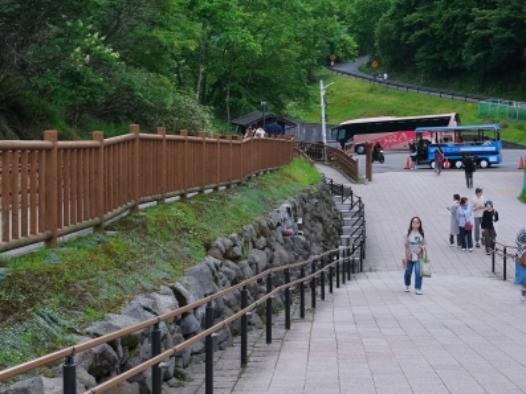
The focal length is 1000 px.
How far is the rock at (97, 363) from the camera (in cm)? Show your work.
Opposite edges: (78, 366), (115, 351)
Physical span ~ 30.5 cm
Apparent span = sqrt((115 - 78)**2 + (366 - 351)**2) = 40 px
Depth = focal length * physical span / apparent span = 1000 * 30.5 / 40 = 762.5 cm
